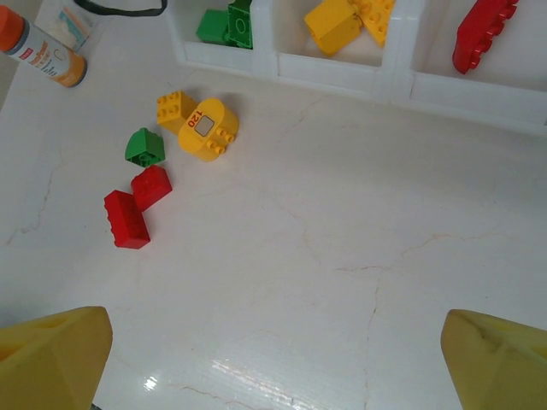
**If the robot picked up the small green brick at 145,151, would it need to carry it left or right to reach the orange-capped bottle at 23,42?**
left

**In image coordinates, is the white tray at 411,74 located right or left of the small green brick at 145,151?**
right

**Is the white tray at 411,74 down or up from the small green brick at 145,151 as it appears in the image?**
up

**which way does the orange-capped bottle at 23,42 move in the image to get to the small green brick at 145,151, up or down?**
down

